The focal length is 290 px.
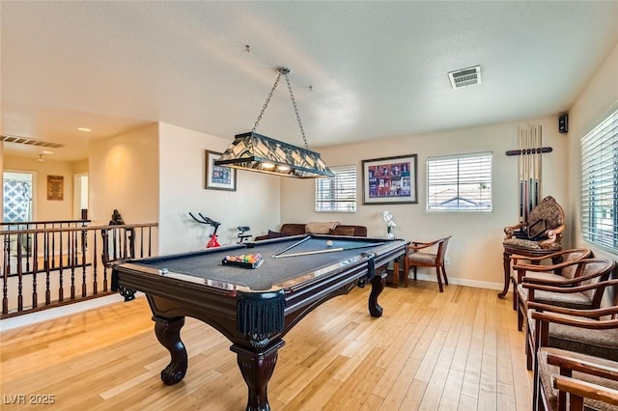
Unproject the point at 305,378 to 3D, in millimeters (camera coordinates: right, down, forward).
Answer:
(-25, 1286, 2135)

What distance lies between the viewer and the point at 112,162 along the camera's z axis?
17.1ft

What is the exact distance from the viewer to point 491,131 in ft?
14.5

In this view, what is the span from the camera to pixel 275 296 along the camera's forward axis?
138 centimetres

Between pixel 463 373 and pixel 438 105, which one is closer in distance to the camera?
pixel 463 373

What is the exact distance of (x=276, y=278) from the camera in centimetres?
186

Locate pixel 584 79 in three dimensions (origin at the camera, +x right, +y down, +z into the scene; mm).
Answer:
(2763, -1263, 2883)

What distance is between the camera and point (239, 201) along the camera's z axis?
572 centimetres

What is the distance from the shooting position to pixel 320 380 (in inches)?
83.0

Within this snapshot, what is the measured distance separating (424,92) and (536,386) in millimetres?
2758

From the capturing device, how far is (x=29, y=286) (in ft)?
16.3

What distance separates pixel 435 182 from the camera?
4.92m

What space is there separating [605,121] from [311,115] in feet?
9.83

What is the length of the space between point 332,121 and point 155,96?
7.62 feet

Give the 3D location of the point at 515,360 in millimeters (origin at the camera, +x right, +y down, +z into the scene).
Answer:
(1705, 1282, 2379)

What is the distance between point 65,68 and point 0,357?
2594 mm

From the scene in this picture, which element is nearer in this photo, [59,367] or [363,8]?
[363,8]

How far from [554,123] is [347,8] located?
3847 millimetres

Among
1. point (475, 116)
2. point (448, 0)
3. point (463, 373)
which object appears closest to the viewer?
point (448, 0)

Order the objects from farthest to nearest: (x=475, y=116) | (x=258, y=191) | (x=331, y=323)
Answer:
(x=258, y=191) → (x=475, y=116) → (x=331, y=323)

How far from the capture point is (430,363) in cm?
235

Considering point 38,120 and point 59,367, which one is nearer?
point 59,367

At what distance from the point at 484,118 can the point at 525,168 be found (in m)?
0.97
